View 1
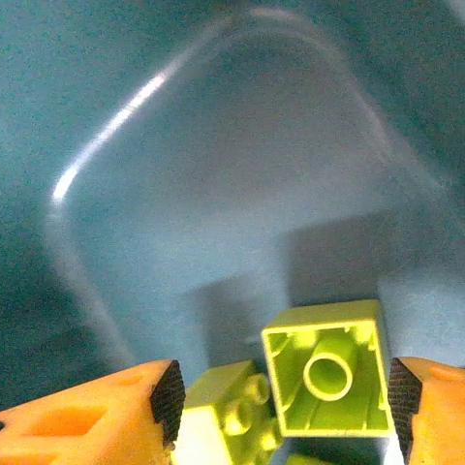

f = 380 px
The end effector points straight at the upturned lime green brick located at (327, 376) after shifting 13 millimetres to the right and 16 millimetres down.
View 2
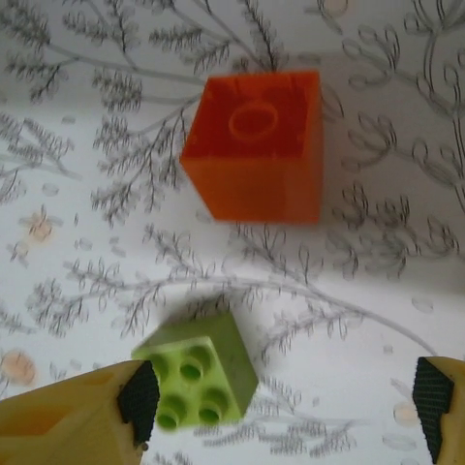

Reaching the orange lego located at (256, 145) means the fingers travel 7 millimetres to the left, 52 millimetres up and 22 millimetres forward.
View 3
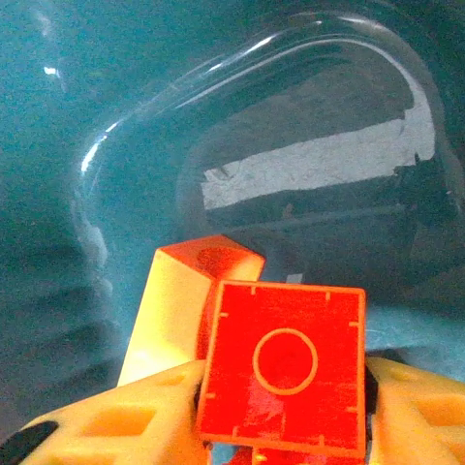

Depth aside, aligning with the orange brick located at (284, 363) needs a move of 1 millimetre to the left and 16 millimetres up.
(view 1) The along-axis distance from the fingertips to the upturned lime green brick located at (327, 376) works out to 15 millimetres.
